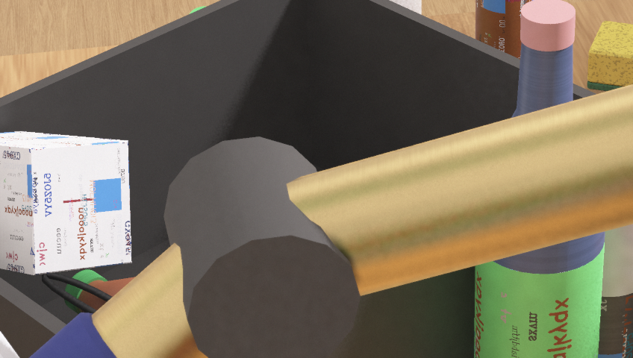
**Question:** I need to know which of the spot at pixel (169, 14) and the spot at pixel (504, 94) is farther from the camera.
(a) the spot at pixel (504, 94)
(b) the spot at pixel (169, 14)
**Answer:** (b) the spot at pixel (169, 14)

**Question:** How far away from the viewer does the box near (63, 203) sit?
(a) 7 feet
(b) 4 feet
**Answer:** (b) 4 feet

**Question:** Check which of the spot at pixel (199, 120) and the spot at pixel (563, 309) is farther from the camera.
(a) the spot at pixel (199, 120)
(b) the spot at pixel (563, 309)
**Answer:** (a) the spot at pixel (199, 120)

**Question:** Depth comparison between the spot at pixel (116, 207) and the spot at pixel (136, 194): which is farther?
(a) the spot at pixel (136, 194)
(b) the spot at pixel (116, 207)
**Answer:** (a) the spot at pixel (136, 194)

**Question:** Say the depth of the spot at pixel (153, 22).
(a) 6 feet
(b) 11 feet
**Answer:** (b) 11 feet

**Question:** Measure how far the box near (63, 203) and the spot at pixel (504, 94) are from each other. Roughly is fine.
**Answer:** 1 foot

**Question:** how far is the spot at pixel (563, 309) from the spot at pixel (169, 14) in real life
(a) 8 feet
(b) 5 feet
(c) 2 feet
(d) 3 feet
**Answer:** (a) 8 feet

